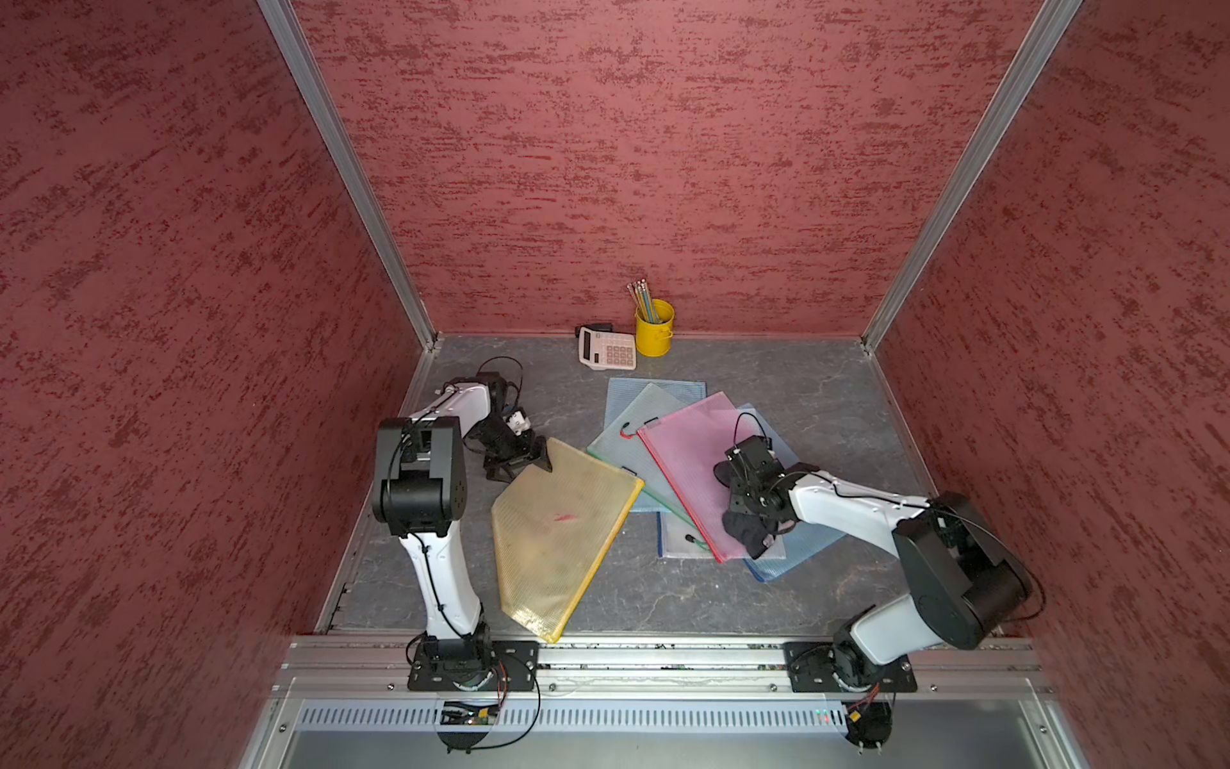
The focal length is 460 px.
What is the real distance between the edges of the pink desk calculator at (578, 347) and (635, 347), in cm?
15.0
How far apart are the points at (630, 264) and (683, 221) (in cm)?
16.1
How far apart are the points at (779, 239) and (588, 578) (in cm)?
80.6
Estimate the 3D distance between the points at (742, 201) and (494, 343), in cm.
70.3
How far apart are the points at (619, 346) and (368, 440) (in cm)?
61.2
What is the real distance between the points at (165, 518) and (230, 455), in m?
0.110
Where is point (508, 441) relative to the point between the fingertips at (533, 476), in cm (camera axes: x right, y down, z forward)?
-2.6, -8.6, -10.1
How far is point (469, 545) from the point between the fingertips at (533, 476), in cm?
17.5
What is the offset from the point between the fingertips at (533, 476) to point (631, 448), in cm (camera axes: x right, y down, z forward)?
20.3, -4.9, 5.7
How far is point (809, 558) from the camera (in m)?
0.873
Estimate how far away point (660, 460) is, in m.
0.981
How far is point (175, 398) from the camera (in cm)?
57.2
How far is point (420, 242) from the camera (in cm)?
104.5
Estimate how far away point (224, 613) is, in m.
0.646
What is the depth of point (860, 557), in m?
0.876
